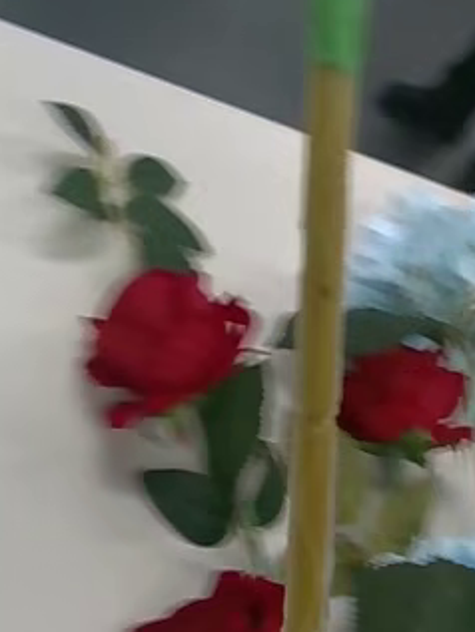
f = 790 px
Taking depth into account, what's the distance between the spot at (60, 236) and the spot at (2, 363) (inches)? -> around 3.5 in
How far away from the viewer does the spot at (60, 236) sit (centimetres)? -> around 44.3 cm
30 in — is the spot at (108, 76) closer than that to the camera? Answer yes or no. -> yes
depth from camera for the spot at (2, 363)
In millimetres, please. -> around 388 mm
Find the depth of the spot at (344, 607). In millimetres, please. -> around 409 mm
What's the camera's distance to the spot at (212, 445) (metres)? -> around 0.382 m
